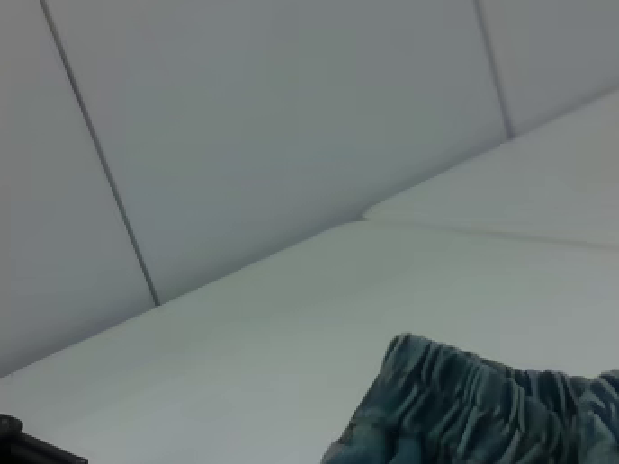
Determine whether pixel (218, 110) or pixel (609, 355) is closer to the camera. Answer in a sentence.
Pixel (609, 355) is the nearer one.
What's the z-distance of pixel (236, 0) from the camera? Tell me briefly.
Roughly 91.9 cm.
what is distance of pixel (155, 78) to the camera
Tell me briefly.
89.7 cm.
Kindly provide the distance between pixel (155, 78) and pixel (114, 222). Tell me briefly.
~12.3 cm
Estimate the distance from the camera to pixel (110, 90). Tell me briefly.
Close to 88.1 cm.
Estimate the camera's range to pixel (11, 200). Tell me briefly.
85.6 cm.
Distance from pixel (609, 355) to pixel (236, 0)? Tell me briefly.
Roughly 49.0 cm in a straight line.
Could you check if pixel (114, 222) is closer to the camera than 200 cm? True or false?
True.
